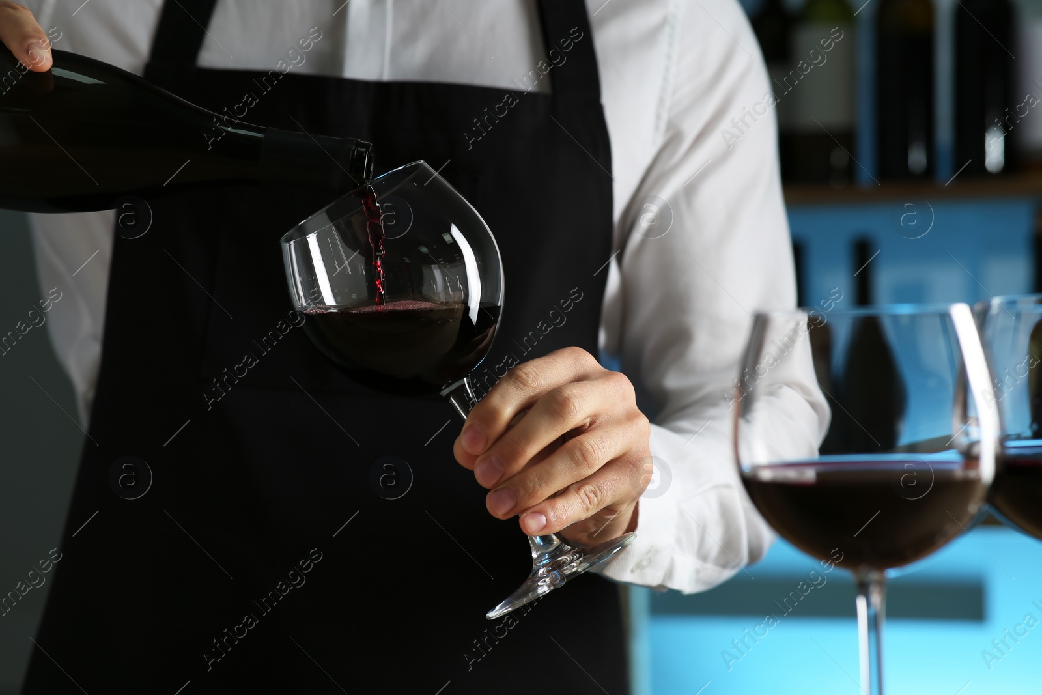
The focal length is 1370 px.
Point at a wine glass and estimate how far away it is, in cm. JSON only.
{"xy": [414, 312], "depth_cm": 59.2}
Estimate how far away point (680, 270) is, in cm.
85.6
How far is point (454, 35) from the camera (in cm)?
84.6
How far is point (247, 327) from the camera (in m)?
0.798
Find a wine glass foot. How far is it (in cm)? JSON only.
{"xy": [557, 570], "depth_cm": 61.4}
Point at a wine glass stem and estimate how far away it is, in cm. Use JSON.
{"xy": [463, 408], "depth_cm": 65.1}
